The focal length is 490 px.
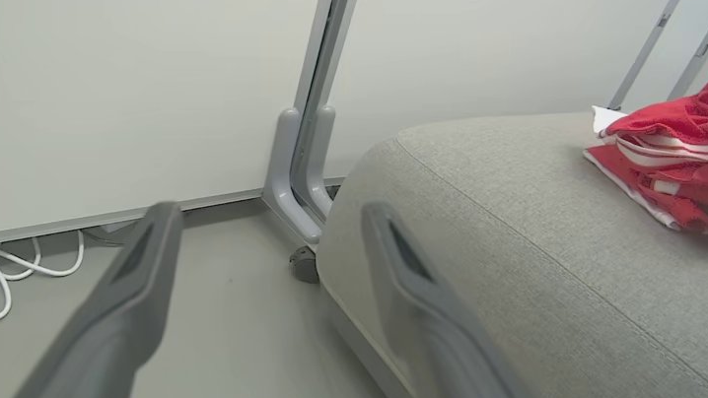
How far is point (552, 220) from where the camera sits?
0.459m

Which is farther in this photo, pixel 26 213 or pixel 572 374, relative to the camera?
pixel 26 213

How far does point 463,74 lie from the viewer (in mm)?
1018

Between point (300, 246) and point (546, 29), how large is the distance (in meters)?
0.717

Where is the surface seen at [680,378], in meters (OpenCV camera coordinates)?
(0.224, 0.124, 0.360)

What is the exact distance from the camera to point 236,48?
2.198 feet

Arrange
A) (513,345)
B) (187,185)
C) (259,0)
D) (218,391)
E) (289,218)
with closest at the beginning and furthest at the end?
1. (513,345)
2. (218,391)
3. (259,0)
4. (187,185)
5. (289,218)

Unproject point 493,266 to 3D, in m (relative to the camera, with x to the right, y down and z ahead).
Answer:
(0.123, 0.060, 0.451)

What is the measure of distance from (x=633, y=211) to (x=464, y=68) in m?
0.596

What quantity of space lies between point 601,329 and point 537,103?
3.137 feet

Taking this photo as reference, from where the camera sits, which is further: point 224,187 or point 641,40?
point 641,40

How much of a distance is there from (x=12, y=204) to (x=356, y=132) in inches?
23.39

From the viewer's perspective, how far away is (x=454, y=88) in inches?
40.27

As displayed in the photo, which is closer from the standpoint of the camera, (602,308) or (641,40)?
(602,308)

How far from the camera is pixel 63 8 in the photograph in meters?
0.501

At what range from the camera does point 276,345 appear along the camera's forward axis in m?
0.686

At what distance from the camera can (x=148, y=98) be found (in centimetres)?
62.7

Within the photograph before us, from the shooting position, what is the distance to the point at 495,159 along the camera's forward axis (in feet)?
1.754

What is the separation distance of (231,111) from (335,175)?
1.003 feet

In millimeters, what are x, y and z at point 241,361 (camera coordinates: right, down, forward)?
(-152, 221, 646)

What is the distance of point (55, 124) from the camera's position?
0.569 m

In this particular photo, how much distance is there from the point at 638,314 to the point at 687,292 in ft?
0.160

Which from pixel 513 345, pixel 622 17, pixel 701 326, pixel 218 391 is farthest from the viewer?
pixel 622 17
